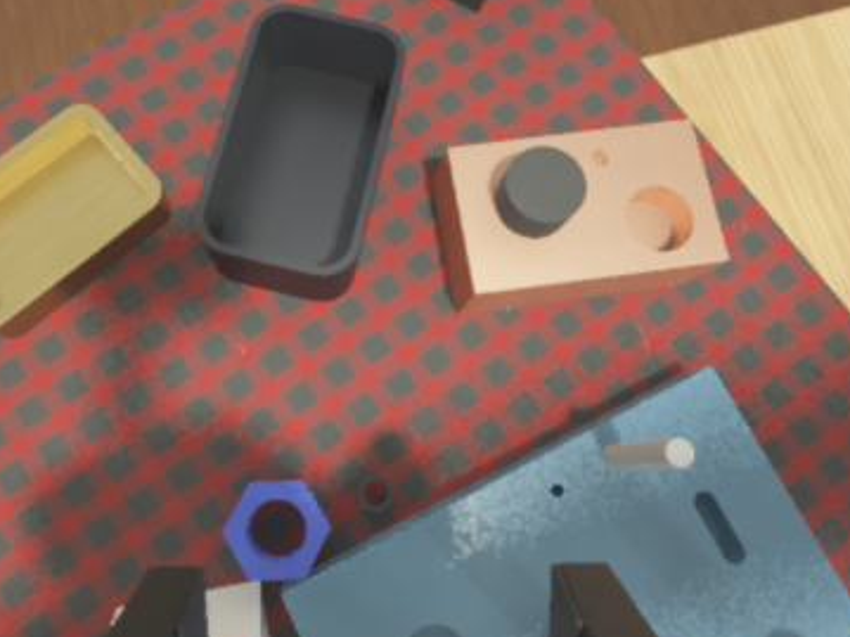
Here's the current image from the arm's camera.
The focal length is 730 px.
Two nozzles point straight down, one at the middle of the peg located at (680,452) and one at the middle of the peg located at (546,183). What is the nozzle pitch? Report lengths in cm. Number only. 9.3
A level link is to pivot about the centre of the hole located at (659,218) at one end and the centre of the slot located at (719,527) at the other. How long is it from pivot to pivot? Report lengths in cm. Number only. 10.9
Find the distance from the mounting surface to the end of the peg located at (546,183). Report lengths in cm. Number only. 1.7
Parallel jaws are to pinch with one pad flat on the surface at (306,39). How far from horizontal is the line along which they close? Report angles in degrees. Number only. 0
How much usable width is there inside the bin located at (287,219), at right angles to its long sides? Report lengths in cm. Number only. 5.2
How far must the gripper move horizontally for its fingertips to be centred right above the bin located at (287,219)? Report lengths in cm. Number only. 14.1
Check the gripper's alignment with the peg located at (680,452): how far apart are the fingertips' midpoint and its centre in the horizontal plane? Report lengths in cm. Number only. 9.6
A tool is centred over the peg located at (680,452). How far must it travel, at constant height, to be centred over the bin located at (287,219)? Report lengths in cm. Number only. 15.6
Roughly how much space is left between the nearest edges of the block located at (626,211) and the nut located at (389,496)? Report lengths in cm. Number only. 6.8
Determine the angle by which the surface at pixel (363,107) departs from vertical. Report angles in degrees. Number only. 90
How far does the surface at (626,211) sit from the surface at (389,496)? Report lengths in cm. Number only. 14.0
